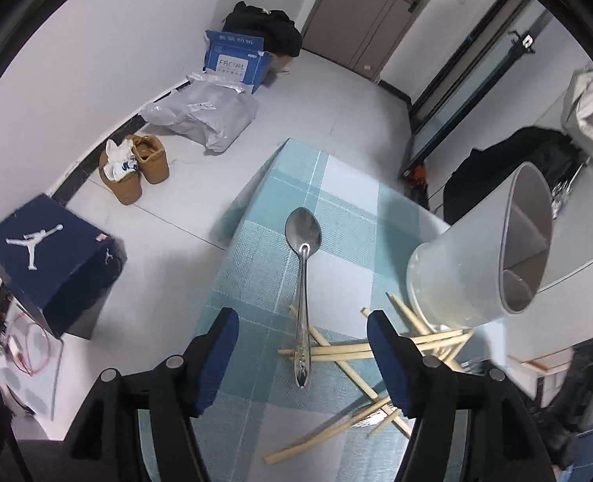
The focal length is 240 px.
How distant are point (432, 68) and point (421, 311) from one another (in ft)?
7.938

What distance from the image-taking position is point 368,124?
1.317m

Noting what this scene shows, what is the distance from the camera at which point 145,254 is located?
0.553m

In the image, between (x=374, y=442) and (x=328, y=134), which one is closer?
(x=374, y=442)

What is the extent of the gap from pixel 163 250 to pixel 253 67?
917 mm

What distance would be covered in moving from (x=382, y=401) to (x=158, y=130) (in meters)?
1.026

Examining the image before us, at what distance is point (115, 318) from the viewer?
17.65 inches

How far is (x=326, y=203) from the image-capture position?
10.06 inches

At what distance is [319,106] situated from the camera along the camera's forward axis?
1.228 m

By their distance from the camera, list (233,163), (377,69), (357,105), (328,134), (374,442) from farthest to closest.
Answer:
1. (377,69)
2. (357,105)
3. (328,134)
4. (233,163)
5. (374,442)

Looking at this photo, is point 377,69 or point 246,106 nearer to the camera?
point 246,106

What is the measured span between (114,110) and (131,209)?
1.230 ft

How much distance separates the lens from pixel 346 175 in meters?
0.288

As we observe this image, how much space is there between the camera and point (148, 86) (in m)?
0.649

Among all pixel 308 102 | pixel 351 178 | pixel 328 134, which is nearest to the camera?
pixel 351 178

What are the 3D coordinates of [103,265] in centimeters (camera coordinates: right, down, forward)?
(-42.2, 4.6, 40.6)

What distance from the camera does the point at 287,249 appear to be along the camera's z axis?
0.701 ft

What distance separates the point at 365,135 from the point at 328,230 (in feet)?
3.920

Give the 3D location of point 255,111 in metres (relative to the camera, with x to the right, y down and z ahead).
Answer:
(-0.174, -0.544, 0.906)

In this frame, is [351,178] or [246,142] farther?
[246,142]

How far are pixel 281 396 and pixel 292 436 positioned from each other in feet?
0.117

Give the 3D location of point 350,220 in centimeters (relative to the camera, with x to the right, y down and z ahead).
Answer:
(5.7, -2.3, 25.6)

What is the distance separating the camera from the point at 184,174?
0.709m
